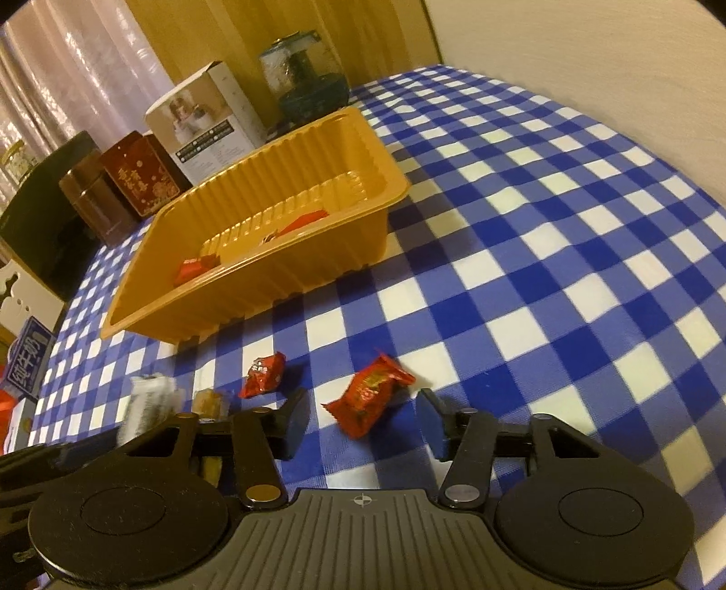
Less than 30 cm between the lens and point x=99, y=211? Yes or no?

No.

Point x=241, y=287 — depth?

I'd say 23 cm.

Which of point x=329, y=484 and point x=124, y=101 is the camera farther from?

Looks like point x=124, y=101.

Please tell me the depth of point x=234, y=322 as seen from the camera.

27 cm from the camera.

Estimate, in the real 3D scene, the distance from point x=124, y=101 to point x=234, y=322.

They're about 149 cm apart.

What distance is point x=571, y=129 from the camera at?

That's 27 cm.

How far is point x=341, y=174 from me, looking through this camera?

Roughly 35 cm.

